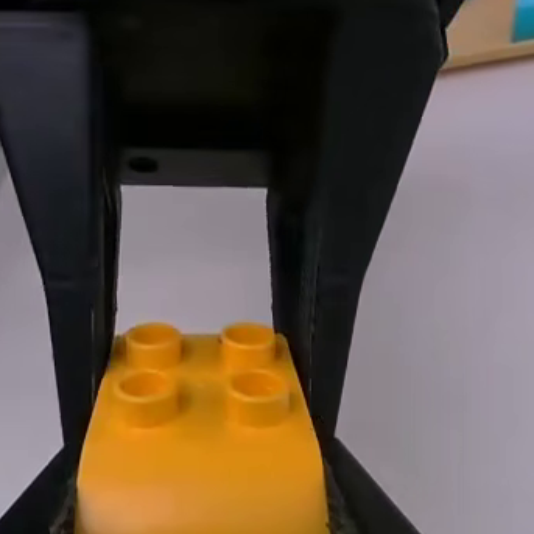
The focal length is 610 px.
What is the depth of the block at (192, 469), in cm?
8.0
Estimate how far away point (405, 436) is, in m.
0.27
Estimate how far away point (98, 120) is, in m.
0.10
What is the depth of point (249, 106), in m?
0.12
